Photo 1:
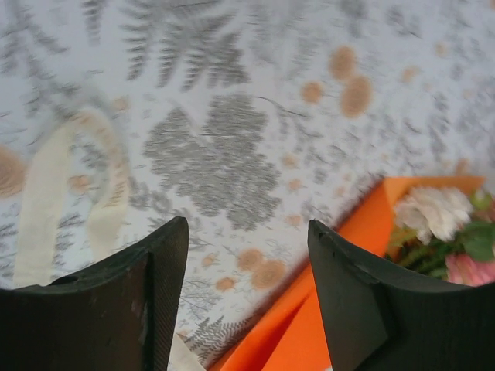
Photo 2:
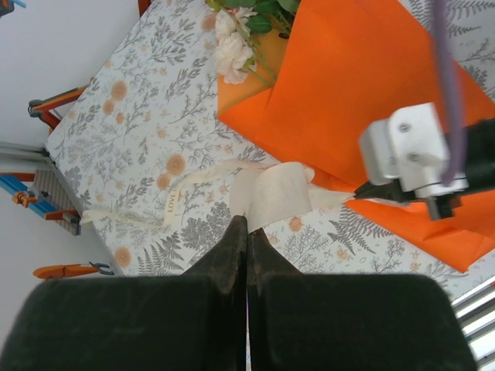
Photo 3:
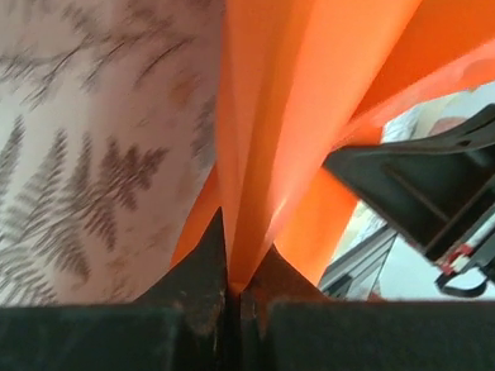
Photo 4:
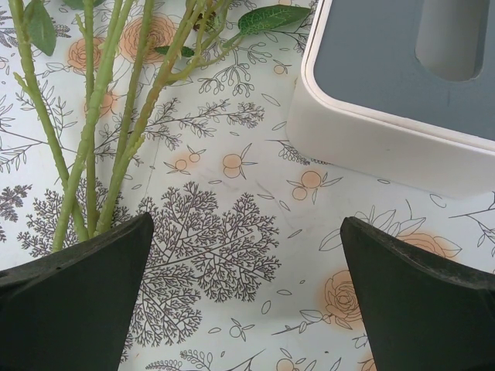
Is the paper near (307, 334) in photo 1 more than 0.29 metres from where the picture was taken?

Yes

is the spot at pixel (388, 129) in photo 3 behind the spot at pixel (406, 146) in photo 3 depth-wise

Yes

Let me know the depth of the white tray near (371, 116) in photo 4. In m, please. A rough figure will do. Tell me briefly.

The white tray near (371, 116) in photo 4 sits about 0.13 metres away.

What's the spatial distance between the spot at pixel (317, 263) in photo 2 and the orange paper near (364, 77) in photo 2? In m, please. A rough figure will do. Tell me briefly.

Looks like 0.27 metres.

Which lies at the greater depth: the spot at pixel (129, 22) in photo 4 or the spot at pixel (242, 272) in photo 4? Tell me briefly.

The spot at pixel (129, 22) in photo 4 sits farther back.

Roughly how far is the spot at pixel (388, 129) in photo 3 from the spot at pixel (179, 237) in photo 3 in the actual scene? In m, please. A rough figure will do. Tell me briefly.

My estimate is 0.33 metres.

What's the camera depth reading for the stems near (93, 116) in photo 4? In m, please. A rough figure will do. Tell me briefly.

The camera is 0.16 metres from the stems near (93, 116) in photo 4.

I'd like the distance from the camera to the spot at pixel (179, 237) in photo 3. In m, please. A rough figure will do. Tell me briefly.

Close to 0.27 metres.

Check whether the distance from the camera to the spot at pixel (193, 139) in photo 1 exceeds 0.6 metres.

No

